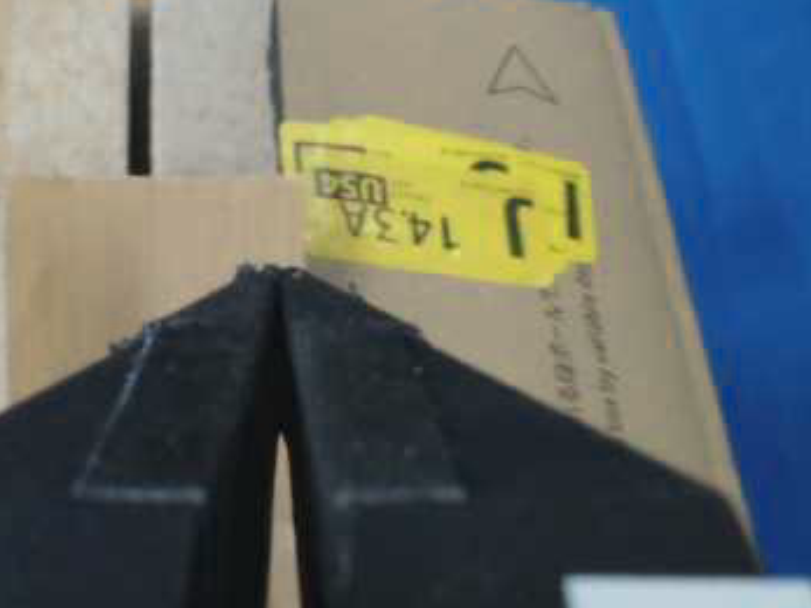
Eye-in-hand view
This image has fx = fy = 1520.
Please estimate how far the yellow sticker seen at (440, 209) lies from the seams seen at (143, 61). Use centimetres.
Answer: 6.4 centimetres
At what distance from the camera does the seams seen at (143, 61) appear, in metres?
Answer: 0.295 metres
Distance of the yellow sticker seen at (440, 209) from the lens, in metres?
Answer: 0.287 metres
